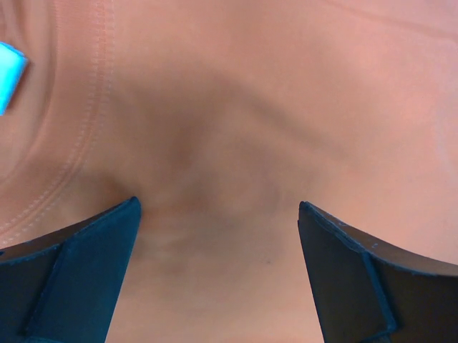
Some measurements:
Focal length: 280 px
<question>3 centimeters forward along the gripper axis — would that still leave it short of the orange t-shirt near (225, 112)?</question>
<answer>yes</answer>
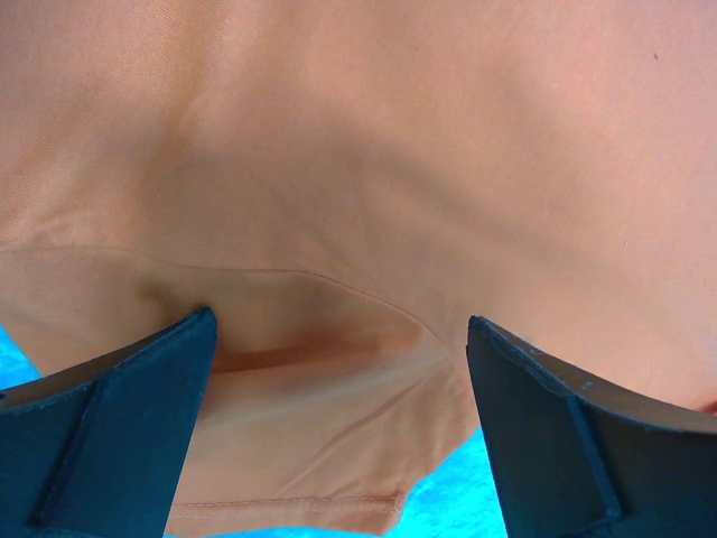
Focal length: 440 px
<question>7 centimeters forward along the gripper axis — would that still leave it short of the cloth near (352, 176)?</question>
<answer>no</answer>
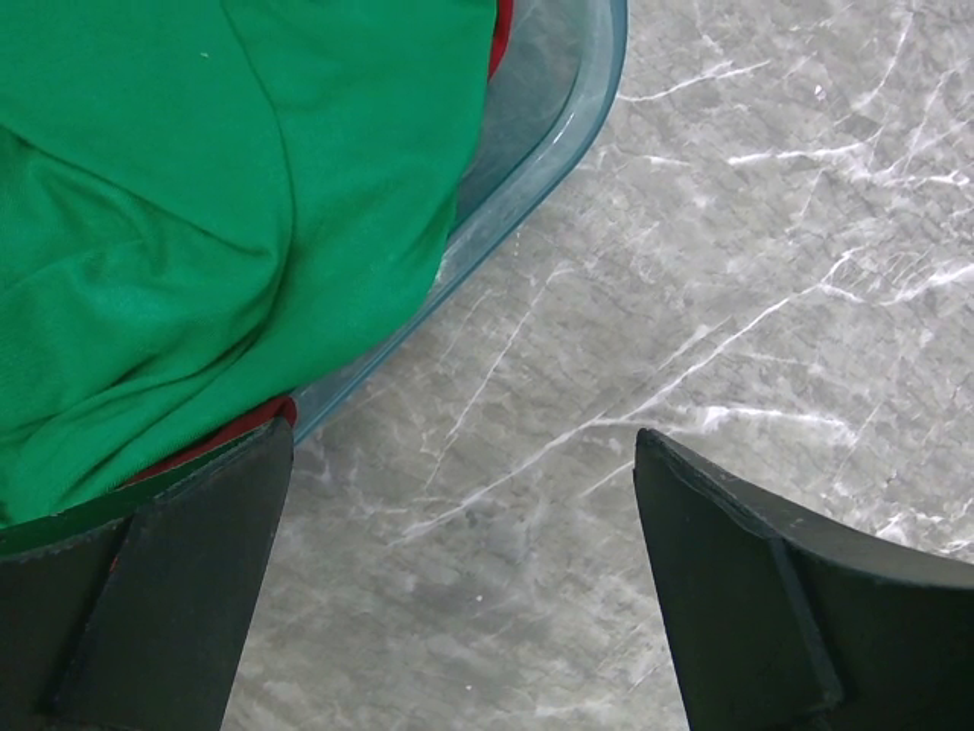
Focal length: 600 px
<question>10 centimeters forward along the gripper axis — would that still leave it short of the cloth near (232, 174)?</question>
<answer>no</answer>
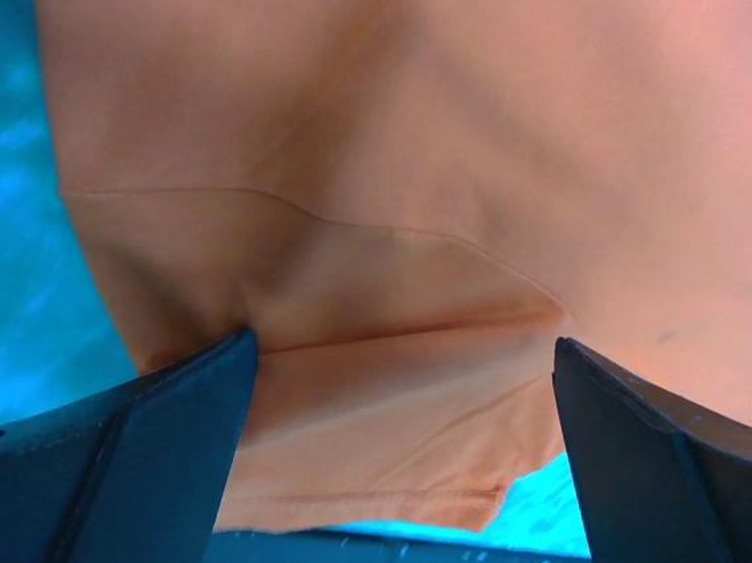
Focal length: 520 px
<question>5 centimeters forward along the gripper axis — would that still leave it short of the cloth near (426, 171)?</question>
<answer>no</answer>
